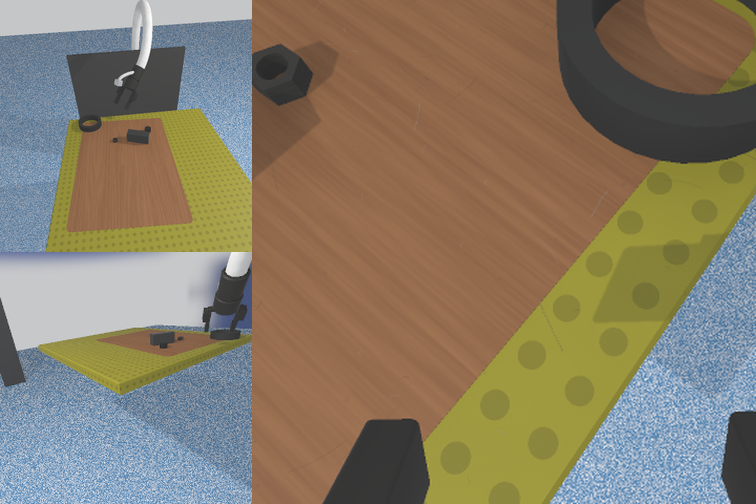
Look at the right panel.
Ignoring left-right and up-down, how far ahead of the fingers along the gripper's pointing direction is the nut near column 273, row 68?
[1] 29.7 centimetres [2] 13.2 centimetres [3] 19.8 centimetres
Answer: 2
up or down, gripper frame, gripper line to the roll of tape near column 695, row 116, how far
[1] down by 5.6 centimetres [2] up by 5.6 centimetres
Answer: 2
How far must the end effector move forward until its tips are level with the roll of tape near column 695, row 116?
[1] 8.7 centimetres [2] 17.9 centimetres
Answer: 1
